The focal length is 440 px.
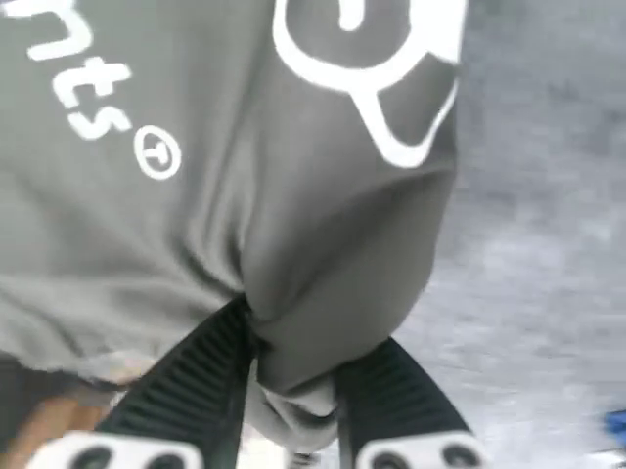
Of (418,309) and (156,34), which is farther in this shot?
(418,309)

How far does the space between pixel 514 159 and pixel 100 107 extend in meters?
0.11

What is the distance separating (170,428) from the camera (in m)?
0.08

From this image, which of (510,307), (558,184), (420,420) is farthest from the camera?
(510,307)

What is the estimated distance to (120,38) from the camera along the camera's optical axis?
10.1 cm

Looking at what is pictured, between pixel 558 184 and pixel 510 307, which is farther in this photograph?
pixel 510 307

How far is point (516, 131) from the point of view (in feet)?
0.34

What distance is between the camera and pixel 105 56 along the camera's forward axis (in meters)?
0.10

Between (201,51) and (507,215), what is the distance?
9.0 cm

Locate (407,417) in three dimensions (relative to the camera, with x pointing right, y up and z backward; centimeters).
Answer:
(1.6, -3.5, -8.5)

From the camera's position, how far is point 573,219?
0.12m

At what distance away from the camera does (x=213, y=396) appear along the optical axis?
9.1cm

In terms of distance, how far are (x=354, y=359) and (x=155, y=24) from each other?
0.09 m

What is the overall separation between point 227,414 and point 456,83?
84 mm

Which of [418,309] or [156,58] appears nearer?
[156,58]

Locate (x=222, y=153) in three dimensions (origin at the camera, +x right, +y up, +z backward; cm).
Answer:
(-2.7, 2.2, -11.9)

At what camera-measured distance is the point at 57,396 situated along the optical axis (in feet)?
0.85

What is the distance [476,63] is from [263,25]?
0.05 m

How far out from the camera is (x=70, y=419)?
26.0 centimetres

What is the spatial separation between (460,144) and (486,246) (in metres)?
0.04

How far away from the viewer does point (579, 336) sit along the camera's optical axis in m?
0.16

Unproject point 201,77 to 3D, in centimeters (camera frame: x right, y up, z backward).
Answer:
(-2.9, 3.7, -10.5)

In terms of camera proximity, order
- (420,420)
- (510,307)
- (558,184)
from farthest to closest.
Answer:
(510,307)
(558,184)
(420,420)
